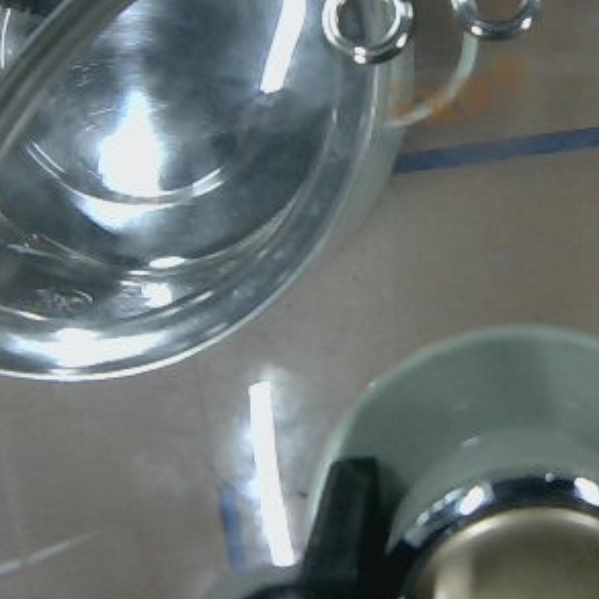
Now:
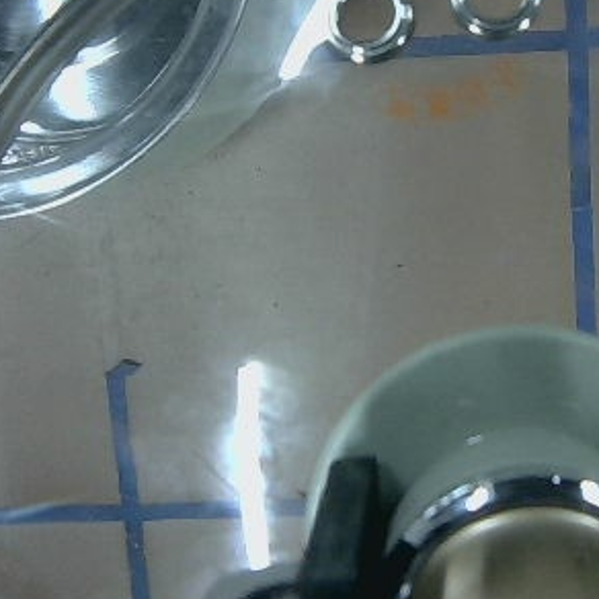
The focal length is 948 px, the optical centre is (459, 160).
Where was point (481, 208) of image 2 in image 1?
[577, 299]
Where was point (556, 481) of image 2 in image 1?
moved
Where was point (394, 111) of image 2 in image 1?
[486, 213]
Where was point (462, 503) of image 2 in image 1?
moved
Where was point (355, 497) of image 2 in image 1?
on the gripper
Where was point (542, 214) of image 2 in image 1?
out of view
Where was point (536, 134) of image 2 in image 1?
out of view
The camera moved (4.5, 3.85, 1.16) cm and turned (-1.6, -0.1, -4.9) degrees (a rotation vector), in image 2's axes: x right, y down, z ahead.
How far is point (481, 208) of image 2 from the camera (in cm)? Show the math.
Same point in image 1: (577, 299)
Lens distortion: small
With the camera's turn undone = (577, 299) rotated by (1.6, 0.1, 4.9) degrees = (567, 282)
Disparity in x = 567 - 481 = 86 px
Pixels from centre = 567 - 459 = 108 px
Depth = (focal length · move right - pixels from centre · move ahead) / disparity = (948 · 4.5 - 108 · 1.16) / 86 = (4266 - 125.28) / 86 = 4140.72 / 86 = 48.1 cm
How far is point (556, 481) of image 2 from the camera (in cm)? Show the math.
Same point in image 1: it moved, so can't triangulate
Depth ≈ 12.5 cm
